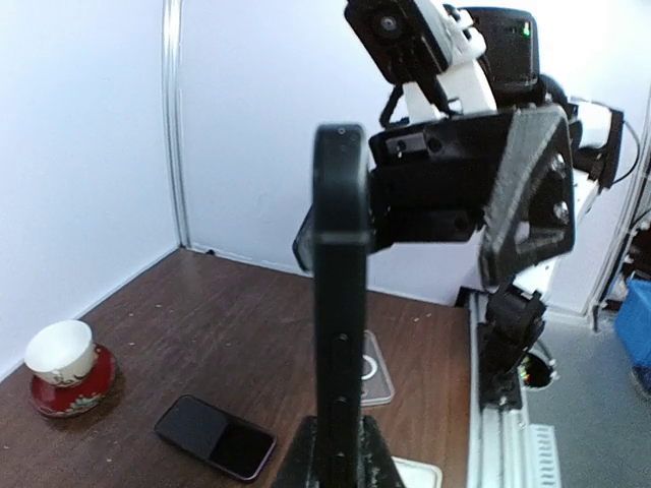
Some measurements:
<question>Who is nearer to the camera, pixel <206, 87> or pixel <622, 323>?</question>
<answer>pixel <622, 323></answer>
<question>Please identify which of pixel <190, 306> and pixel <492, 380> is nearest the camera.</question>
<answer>pixel <492, 380></answer>
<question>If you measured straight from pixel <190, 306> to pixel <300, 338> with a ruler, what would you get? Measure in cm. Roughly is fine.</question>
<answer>23</answer>
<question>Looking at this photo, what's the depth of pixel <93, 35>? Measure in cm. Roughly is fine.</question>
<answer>45</answer>
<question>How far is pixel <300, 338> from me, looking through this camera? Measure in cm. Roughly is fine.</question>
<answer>55</answer>
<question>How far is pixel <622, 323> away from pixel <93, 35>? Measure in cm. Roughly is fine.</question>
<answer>122</answer>
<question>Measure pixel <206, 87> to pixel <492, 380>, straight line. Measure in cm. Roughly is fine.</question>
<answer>81</answer>
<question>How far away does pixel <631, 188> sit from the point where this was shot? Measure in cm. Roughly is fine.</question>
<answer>48</answer>
